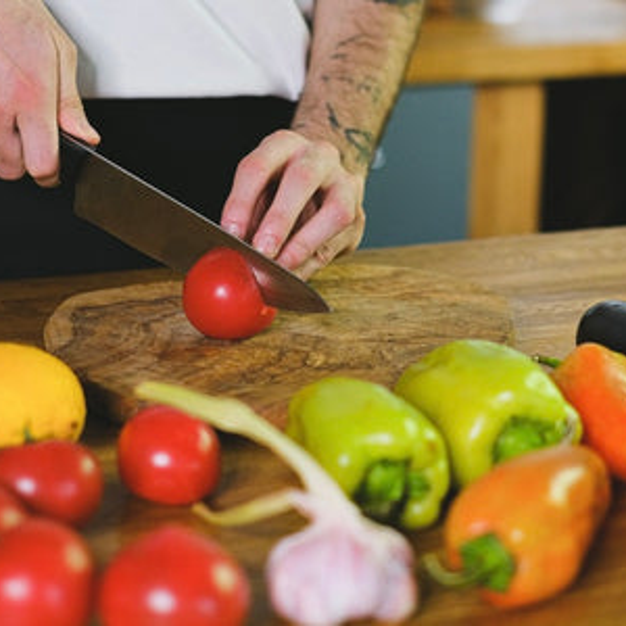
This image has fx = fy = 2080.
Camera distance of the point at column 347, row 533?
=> I'd say 40.1 inches.
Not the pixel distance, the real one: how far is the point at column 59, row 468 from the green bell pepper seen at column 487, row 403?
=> About 9.4 inches.
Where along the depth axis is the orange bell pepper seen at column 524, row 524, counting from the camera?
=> Depth: 41.3 inches.
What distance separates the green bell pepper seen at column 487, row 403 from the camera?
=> It's roughly 45.1 inches from the lens.
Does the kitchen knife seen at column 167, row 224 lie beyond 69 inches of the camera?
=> Nope
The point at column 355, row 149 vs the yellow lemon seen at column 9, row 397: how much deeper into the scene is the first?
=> Roughly 17.1 inches.
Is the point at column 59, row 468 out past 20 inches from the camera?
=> Yep
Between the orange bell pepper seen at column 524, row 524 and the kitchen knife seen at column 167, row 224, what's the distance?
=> 17.7 inches or so.
